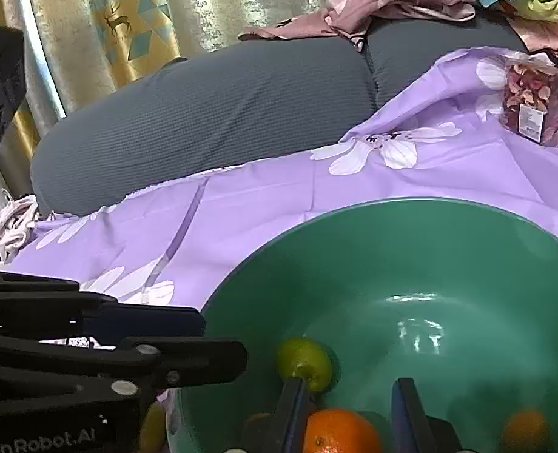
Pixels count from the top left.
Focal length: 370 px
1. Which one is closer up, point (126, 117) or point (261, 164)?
Point (261, 164).
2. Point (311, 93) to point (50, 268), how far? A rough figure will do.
50 centimetres.
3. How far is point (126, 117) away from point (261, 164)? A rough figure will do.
32 centimetres.
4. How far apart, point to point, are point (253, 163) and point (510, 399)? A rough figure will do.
50 centimetres.
